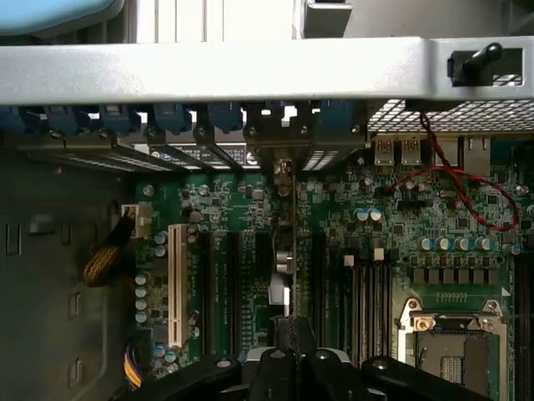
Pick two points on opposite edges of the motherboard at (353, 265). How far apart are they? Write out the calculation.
Actual span ~ 28.0 cm
Edge pixels: (136, 258), (521, 271)
Span in pixels = sqrt((521 - 136)**2 + (271 - 258)**2) = 385 px
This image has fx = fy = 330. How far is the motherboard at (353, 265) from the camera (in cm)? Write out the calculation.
Depth = focal length * actual span / span in pixels = 330 * 28.0 / 385 = 24.0 cm
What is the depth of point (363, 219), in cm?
23.0
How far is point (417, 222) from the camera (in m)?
0.237
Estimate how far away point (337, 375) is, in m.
0.093
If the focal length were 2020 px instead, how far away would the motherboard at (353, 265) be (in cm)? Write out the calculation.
Depth = focal length * actual span / span in pixels = 2020 * 28.0 / 385 = 146.9 cm
